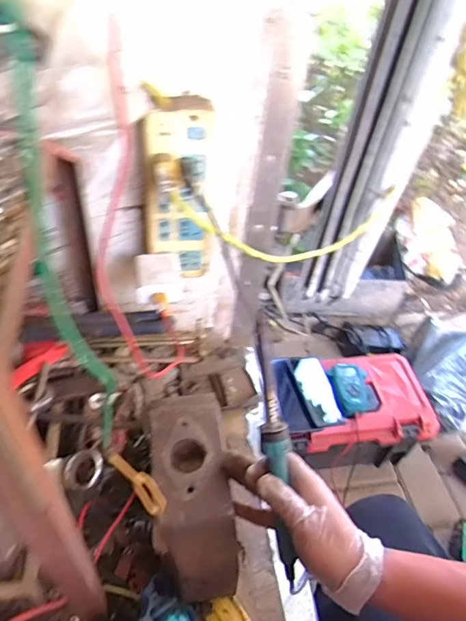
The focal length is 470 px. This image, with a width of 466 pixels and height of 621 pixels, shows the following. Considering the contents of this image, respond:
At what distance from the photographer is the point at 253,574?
0.556 metres

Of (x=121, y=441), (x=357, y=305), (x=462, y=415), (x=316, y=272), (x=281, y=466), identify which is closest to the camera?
(x=281, y=466)

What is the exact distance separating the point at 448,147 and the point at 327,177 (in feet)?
4.321

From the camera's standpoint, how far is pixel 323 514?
0.395m

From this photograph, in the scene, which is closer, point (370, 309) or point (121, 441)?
point (121, 441)

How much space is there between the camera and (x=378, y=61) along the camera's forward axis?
0.595 meters

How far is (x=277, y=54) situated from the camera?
1.590 ft

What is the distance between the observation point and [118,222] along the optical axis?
1.984ft

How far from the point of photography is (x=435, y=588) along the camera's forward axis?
1.258 ft

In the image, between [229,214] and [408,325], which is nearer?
[229,214]

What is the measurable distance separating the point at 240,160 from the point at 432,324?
0.791 m

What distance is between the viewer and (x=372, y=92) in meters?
0.620

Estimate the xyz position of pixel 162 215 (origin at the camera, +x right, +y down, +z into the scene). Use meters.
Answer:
(-0.084, -0.113, 0.566)

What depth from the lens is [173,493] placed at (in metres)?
0.465

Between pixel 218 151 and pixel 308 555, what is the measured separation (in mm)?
442

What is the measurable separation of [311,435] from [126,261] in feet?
1.518

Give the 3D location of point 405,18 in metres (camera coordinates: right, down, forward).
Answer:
(0.202, -0.343, 0.554)

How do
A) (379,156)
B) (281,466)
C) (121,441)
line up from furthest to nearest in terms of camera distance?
(379,156)
(121,441)
(281,466)

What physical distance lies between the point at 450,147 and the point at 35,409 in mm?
1766

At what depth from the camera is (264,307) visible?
1302 millimetres

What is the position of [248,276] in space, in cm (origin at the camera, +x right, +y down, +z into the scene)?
(2.4, -5.2, 72.3)

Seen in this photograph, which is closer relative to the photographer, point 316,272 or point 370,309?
point 316,272

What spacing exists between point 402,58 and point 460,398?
0.709 metres
